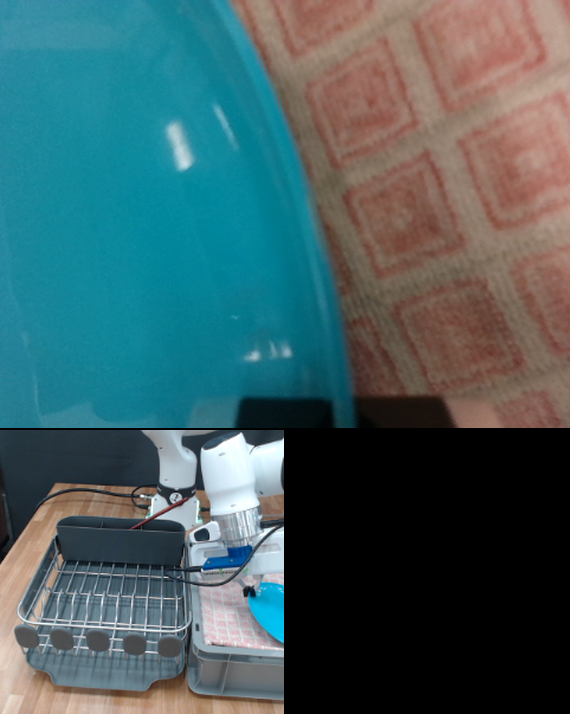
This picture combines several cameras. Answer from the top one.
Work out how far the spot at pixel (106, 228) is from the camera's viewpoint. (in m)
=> 0.116
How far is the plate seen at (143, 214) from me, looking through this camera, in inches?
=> 4.5
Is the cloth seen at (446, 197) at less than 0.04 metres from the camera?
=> Nope
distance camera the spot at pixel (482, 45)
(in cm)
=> 9.1
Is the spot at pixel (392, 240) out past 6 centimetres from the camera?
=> Yep
